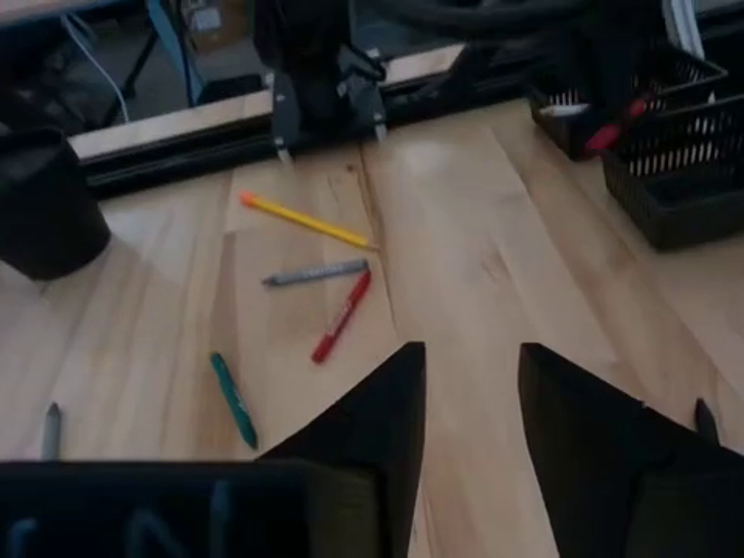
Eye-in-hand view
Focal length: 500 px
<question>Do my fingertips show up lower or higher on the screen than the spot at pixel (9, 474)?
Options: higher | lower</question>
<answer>higher</answer>
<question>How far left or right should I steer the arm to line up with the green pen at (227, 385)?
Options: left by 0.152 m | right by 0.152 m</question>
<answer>left by 0.152 m</answer>
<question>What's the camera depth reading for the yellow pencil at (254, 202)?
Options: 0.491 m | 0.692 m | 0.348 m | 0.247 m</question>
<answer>0.491 m</answer>
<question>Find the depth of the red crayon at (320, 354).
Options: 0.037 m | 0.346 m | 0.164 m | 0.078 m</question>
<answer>0.346 m</answer>
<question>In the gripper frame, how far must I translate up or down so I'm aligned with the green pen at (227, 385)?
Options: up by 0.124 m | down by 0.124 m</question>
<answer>down by 0.124 m</answer>
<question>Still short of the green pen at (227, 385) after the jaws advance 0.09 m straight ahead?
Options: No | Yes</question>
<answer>Yes</answer>
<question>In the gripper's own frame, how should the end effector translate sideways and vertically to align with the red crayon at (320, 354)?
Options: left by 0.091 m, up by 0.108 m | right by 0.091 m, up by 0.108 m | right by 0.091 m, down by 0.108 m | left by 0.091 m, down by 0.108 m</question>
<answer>left by 0.091 m, down by 0.108 m</answer>
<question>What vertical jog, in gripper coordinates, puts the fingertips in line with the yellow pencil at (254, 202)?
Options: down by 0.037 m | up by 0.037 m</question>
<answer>down by 0.037 m</answer>
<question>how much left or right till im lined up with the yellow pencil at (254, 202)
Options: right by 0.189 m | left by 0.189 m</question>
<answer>left by 0.189 m</answer>
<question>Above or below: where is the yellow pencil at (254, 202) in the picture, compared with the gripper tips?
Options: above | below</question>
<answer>above</answer>
